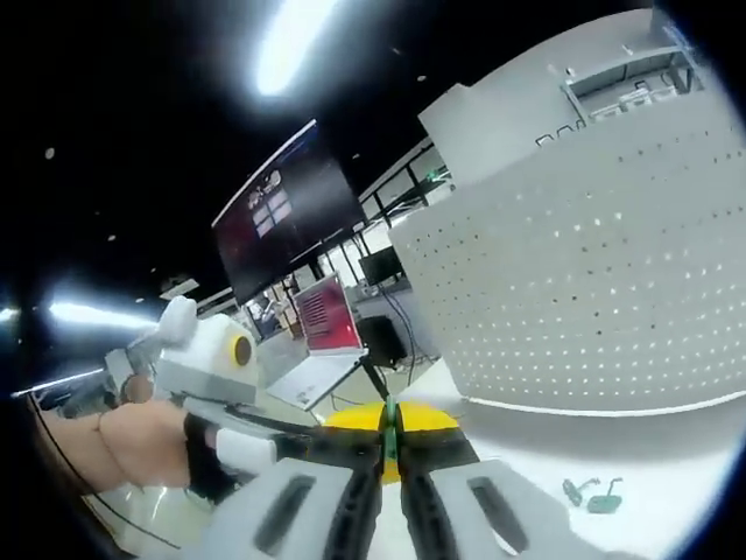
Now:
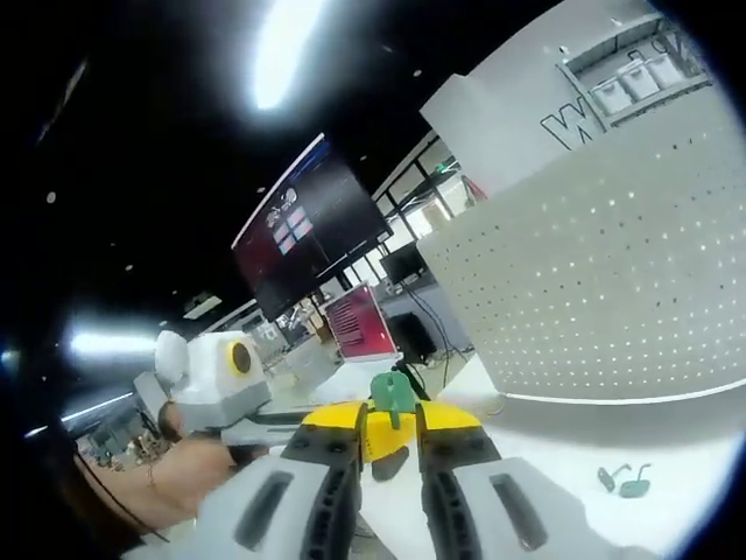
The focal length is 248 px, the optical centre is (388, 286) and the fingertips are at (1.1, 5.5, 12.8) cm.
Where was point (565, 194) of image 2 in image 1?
[546, 185]
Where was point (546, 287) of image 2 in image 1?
[516, 284]
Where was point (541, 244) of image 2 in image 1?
[517, 237]
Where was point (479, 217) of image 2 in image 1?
[453, 205]
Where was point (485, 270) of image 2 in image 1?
[454, 262]
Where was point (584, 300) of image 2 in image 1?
[556, 300]
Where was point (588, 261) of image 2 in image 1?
[563, 259]
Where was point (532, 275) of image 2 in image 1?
[503, 271]
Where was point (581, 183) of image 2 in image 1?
[563, 175]
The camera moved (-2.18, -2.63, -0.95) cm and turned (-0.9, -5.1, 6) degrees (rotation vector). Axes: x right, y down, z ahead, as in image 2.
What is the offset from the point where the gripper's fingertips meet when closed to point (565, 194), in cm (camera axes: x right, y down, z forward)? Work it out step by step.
Match in image 1: (546, 185)
Lens distortion: large, but it has little effect on this depth
With the camera's turn undone = (546, 185) rotated by (0.9, 5.1, -6) degrees = (567, 156)
Disparity in y = 156 - 194 = -38 px
Pixels from centre = 156 - 286 = -130 px
Depth = (focal length * move down - pixels from centre * move ahead) / disparity = (248 * (-2.63) - (-130) * (-0.95)) / (-38) = (-652.24 - 123.5) / (-38) = -775.74 / (-38) = 20.4 cm
Right of the camera ~ 19.4 cm
Down from the camera ~ -10.1 cm
From the fingertips = (right, down, depth) - fingertips = (19.4, -10.1, 20.4) - (1.1, 5.5, 12.8) = (18.3, -15.6, 7.6) cm
Between the fingers? no
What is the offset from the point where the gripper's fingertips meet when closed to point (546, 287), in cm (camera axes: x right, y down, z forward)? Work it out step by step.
Match in image 1: (516, 284)
Lens distortion: too large to triangulate
Depth by eye ~ 27.8 cm
Right of the camera ~ 20.8 cm
Down from the camera ~ 0.1 cm
From the fingertips = (right, down, depth) - fingertips = (20.8, 0.1, 27.8) - (1.1, 5.5, 12.8) = (19.7, -5.4, 15.0) cm
Between the fingers? no
